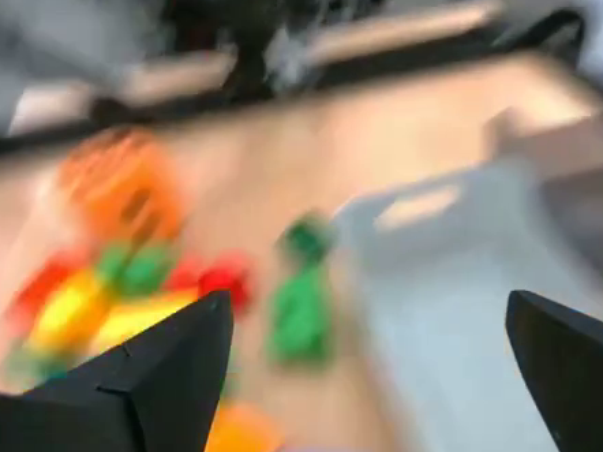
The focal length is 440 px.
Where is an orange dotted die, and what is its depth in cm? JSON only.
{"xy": [115, 182], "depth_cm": 34.8}
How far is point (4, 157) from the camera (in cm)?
53.8
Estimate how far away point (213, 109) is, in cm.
55.2
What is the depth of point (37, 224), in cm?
44.4
